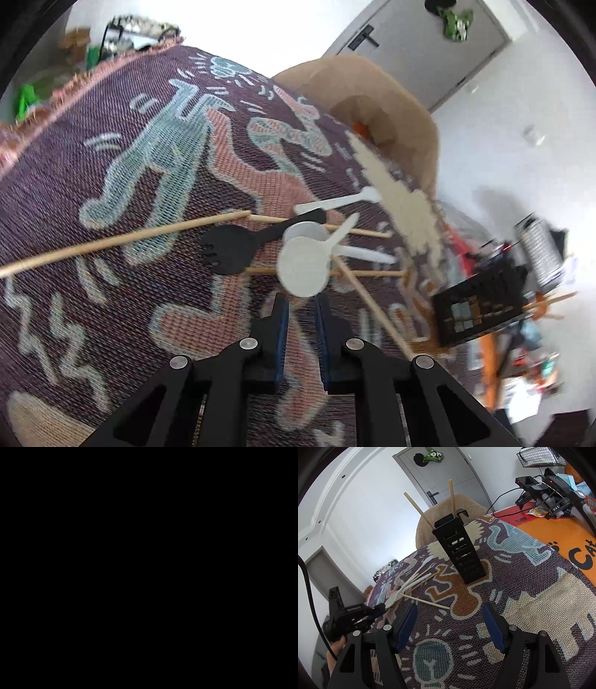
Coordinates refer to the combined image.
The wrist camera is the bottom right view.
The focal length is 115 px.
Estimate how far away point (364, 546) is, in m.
1.72
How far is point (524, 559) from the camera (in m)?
0.18
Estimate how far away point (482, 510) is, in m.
0.53
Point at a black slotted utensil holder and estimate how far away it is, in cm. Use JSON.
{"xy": [462, 553], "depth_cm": 18.4}
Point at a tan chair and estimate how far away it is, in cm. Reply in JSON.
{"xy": [444, 508], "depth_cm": 65.8}
